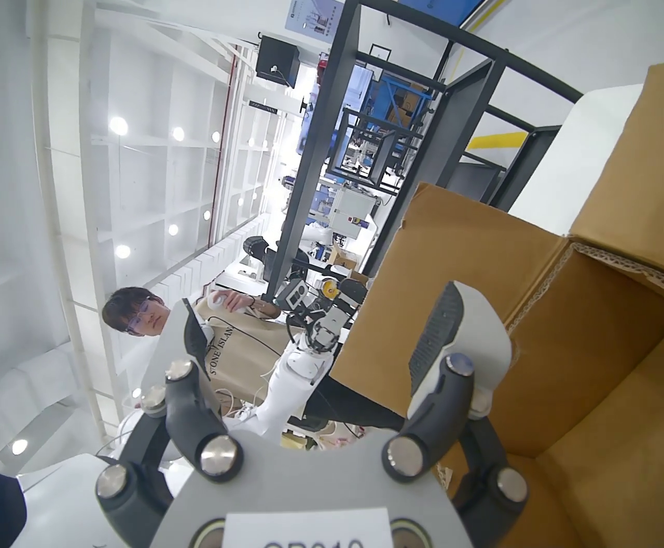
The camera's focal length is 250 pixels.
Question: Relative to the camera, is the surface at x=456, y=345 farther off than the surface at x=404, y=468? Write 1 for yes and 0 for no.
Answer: 1

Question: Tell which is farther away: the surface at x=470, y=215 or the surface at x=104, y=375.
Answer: the surface at x=104, y=375

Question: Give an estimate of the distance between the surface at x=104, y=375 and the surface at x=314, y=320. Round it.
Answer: 416 centimeters

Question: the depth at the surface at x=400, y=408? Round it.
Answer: 28 centimeters

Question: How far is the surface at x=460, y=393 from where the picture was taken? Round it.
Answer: 7 centimeters

